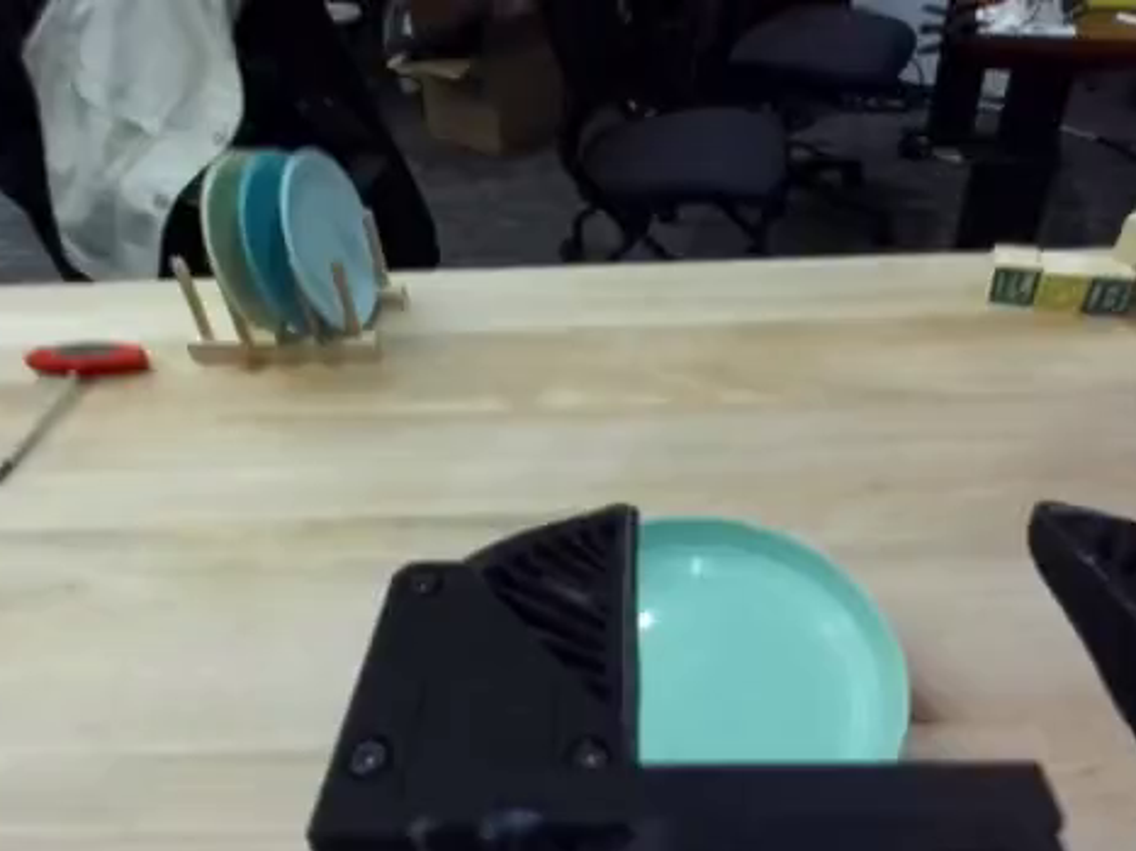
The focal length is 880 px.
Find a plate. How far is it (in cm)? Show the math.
Pixel: (322, 207)
Endpoints: (311, 148), (341, 325)
Apparent span = sqrt((341 - 311)^2 + (325 - 148)^2) = 180 px
Physical span: about 11.7 cm
Distance = focal length * physical span / apparent span = 880 * 11.7 / 180 = 57.2 cm
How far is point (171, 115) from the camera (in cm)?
116.2
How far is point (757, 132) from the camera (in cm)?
199.8
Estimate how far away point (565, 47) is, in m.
1.757
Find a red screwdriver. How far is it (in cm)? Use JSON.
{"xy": [96, 361], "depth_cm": 58.8}
